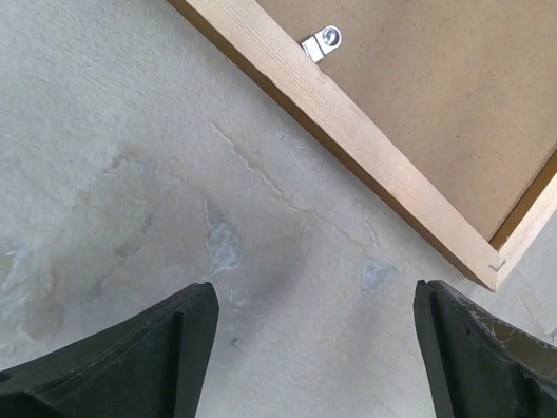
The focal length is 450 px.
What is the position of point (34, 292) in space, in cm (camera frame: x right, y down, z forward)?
(-7.7, 2.7, 15.6)

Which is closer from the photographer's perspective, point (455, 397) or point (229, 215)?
point (455, 397)

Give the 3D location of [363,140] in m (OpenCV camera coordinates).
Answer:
(0.030, -0.024, 0.158)

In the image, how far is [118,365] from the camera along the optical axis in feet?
0.296

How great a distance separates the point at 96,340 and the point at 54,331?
0.071 metres

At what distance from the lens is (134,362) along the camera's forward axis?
0.097 m

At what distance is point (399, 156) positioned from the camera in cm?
16.4

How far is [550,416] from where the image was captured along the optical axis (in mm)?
58

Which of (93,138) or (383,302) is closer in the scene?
(93,138)

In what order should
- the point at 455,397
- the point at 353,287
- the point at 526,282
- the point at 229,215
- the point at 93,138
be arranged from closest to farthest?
the point at 455,397
the point at 93,138
the point at 229,215
the point at 353,287
the point at 526,282

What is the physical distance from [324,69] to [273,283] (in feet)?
0.275

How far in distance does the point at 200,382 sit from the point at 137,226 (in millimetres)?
56

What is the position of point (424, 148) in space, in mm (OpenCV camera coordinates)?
(59, -24, 176)

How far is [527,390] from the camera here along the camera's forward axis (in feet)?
0.215

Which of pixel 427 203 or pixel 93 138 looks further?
pixel 427 203

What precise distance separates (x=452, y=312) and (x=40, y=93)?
0.434 ft

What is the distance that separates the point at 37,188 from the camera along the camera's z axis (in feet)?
0.487

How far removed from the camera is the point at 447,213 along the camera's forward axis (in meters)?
0.179

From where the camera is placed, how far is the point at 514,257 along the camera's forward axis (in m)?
0.196

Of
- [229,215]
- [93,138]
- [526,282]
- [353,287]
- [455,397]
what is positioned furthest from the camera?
[526,282]

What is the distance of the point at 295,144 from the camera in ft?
0.558

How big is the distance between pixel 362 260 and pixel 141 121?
4.02 inches

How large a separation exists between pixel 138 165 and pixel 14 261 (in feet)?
0.155
